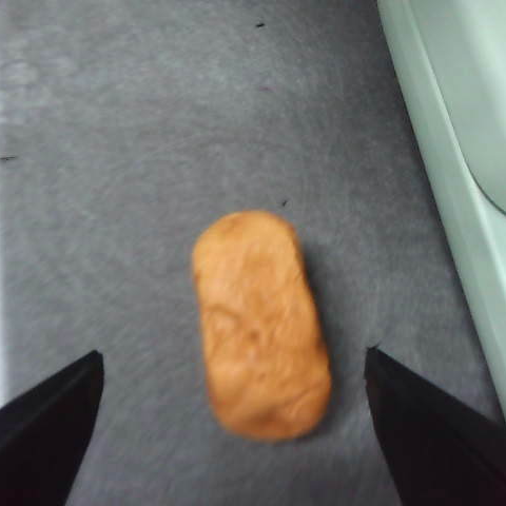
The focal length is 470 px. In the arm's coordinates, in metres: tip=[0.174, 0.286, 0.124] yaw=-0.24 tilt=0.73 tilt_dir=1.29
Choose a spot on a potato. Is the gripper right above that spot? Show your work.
Potato: pixel (259, 322)
Spot straight below the gripper: (229, 385)
Offset right in the image: about 0.012 m
Offset up in the image: about 0.023 m
Image right, in the arm's axes = (cos(yaw), sin(yaw)) = (cos(-0.24), sin(-0.24)) = (0.971, -0.238)
Image up, in the arm's axes = (-sin(yaw), cos(yaw)) = (0.238, 0.971)
Move = offset right * image right + offset up * image up = 0.012 * (0.971, -0.238) + 0.023 * (0.238, 0.971) = (0.017, 0.019) m
Goal = tip + move = (0.174, 0.286) + (0.017, 0.019) = (0.191, 0.305) m
Distance to move = sqrt(0.017^2 + 0.019^2) = 0.025 m
Lined up (within 0.02 m)? 0.025 >= 0.02, so no
